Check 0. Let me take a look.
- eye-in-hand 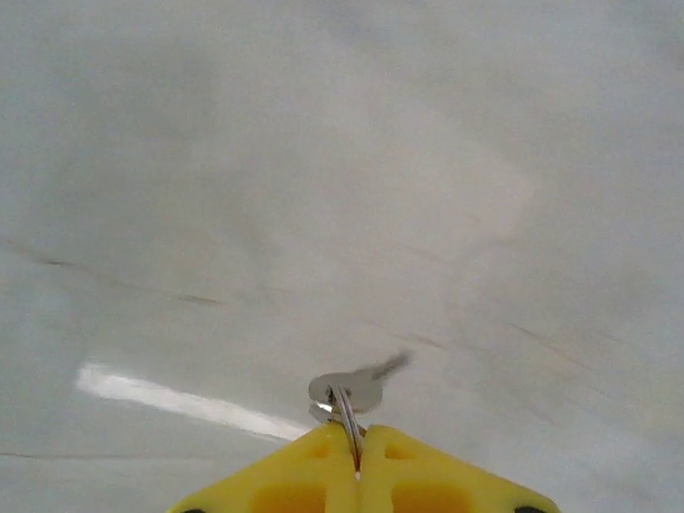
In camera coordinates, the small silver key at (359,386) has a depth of 16 cm.
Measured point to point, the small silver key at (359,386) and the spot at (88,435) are 8 cm apart.
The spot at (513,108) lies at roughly 15 cm from the camera.
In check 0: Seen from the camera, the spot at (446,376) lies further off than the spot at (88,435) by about 4 cm.
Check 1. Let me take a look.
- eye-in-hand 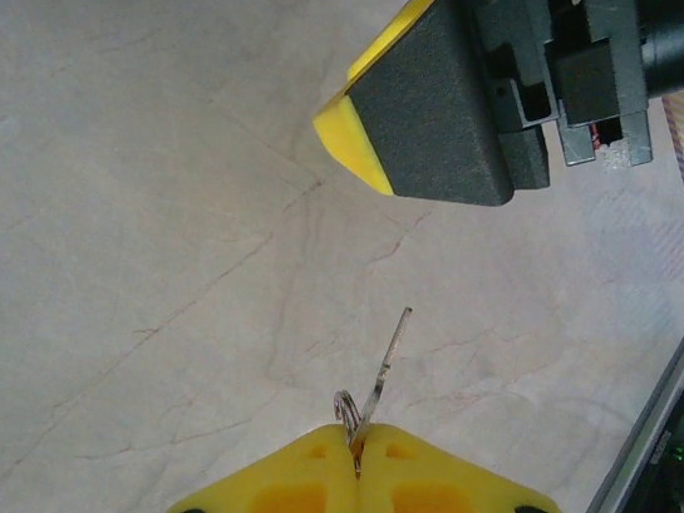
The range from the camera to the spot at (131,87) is 18 cm.
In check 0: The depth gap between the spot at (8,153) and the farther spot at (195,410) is 3 cm.
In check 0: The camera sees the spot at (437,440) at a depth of 18 cm.
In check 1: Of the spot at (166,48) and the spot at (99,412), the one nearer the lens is the spot at (99,412).
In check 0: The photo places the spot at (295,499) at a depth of 7 cm.
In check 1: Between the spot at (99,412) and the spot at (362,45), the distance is 20 cm.
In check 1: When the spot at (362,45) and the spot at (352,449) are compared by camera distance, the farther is the spot at (362,45).
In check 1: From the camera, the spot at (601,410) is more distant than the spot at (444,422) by 11 cm.
